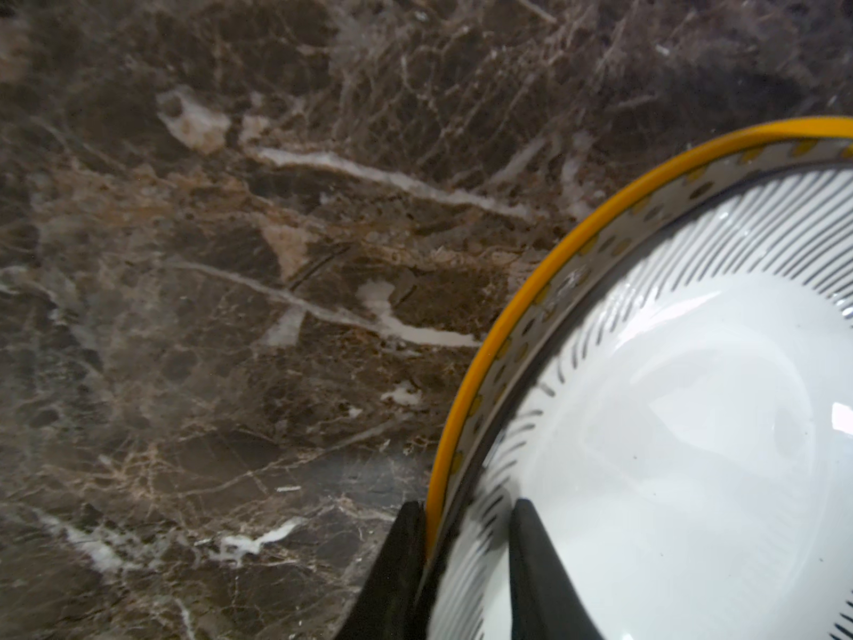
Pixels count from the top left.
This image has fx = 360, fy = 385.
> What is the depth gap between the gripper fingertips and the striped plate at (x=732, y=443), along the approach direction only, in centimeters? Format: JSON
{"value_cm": 2.7}
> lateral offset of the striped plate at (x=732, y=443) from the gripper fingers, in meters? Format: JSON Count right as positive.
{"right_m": 0.091}
